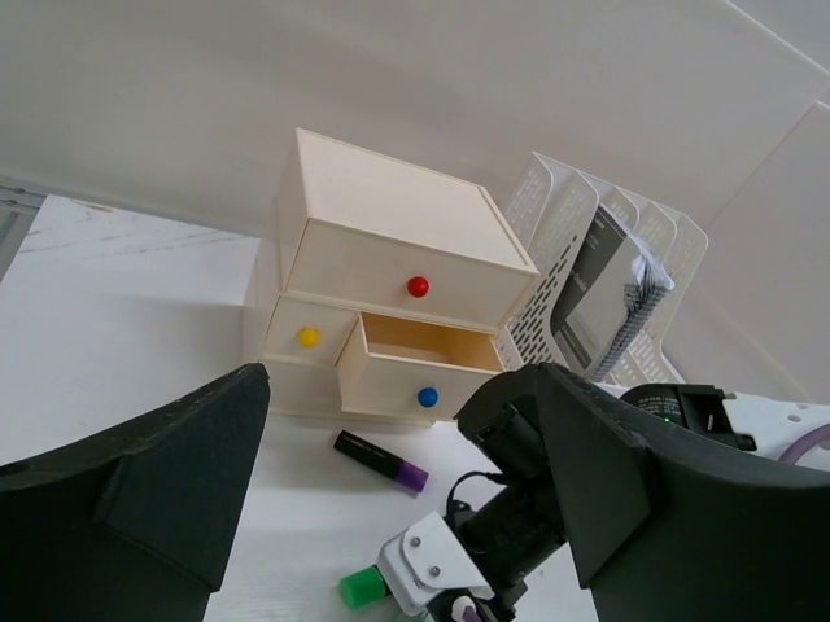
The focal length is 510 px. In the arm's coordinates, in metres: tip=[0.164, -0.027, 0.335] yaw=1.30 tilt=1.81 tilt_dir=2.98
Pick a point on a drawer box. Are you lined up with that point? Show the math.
Drawer box: at (370, 220)
Going straight down, the gripper lands: below the image
Error right in the image ≈ 0.001 m
Error up in the image ≈ 0.276 m
Image right, in the arm's axes = (cos(yaw), sin(yaw)) = (cos(1.30), sin(1.30)) = (0.267, 0.964)
Image up, in the arm's axes = (-sin(yaw), cos(yaw)) = (-0.964, 0.267)
Move = error right × image right + error up × image up = 0.001 × (0.267, 0.964) + 0.276 × (-0.964, 0.267) = (-0.266, 0.075) m
Goal = tip + move = (0.164, -0.027) + (-0.266, 0.075) = (-0.102, 0.048) m
Distance to move = √((-0.266)² + 0.075²) = 0.276 m
Lined up (within 0.02 m)? 0.276 ≥ 0.02, so no
